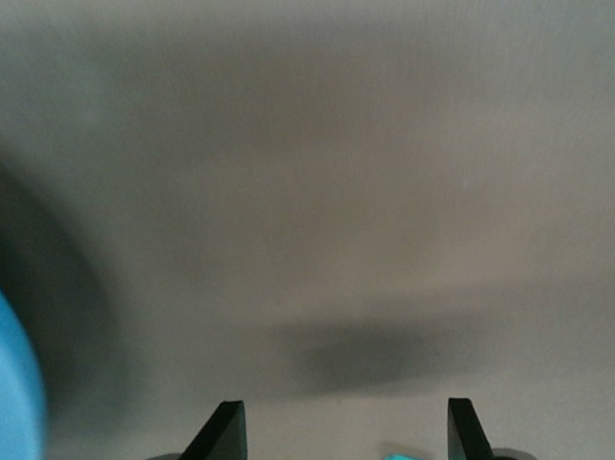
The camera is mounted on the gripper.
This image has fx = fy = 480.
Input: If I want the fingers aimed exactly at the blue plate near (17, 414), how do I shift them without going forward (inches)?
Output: 3.9 to the left, then 0.4 up
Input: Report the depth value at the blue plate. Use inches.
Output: 5.8
